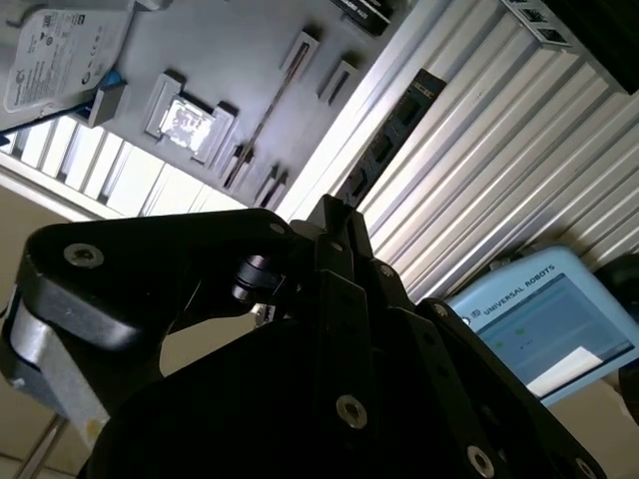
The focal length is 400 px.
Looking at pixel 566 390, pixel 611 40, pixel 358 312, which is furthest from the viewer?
pixel 566 390

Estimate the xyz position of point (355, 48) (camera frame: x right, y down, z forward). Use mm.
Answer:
(29, -149, 307)

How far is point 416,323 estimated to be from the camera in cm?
9.5

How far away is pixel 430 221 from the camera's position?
388mm

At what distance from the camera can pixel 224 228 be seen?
0.099 meters

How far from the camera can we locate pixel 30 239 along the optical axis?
69mm

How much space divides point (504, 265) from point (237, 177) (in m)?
0.266

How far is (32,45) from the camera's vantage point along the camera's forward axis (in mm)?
205

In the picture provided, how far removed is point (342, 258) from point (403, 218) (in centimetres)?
28.5

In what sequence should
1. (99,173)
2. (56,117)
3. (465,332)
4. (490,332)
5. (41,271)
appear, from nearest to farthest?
(41,271), (465,332), (56,117), (99,173), (490,332)

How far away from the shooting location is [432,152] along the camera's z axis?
35.3 cm

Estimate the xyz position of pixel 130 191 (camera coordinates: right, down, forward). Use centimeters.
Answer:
(-17.9, -4.5, 37.3)

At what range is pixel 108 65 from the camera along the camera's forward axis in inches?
11.56

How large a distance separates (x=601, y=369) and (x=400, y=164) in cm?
34.6

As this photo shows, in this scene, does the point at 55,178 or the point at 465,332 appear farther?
the point at 55,178

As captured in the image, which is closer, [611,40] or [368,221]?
[611,40]

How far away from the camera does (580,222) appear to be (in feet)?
1.278

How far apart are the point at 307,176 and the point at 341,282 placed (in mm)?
277

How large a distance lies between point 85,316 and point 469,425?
6.9 cm

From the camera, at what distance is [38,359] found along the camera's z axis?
7.1 centimetres

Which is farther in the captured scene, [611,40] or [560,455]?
[611,40]

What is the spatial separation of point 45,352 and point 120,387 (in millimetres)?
17

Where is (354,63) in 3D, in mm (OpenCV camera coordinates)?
(29, -140, 313)
